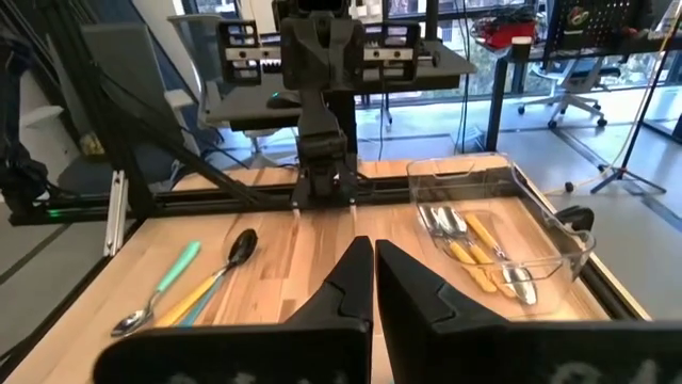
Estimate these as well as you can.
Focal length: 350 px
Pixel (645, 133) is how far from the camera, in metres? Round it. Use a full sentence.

The camera sees pixel (645, 133) at a depth of 2.79 m.

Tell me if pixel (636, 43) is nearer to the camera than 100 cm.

no

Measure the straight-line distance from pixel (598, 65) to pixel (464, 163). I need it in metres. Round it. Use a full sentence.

A straight line from pixel (598, 65) to pixel (464, 163) would be 2.80 m long.

